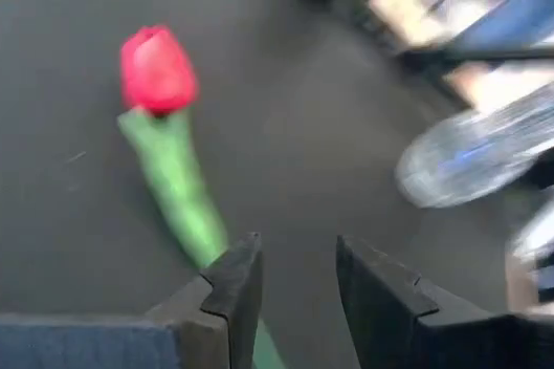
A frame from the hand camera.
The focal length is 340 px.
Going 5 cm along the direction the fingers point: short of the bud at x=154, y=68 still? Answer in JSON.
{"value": true}
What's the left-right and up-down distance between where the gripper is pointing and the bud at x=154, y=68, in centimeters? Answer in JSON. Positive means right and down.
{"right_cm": -7.8, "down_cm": -5.5}
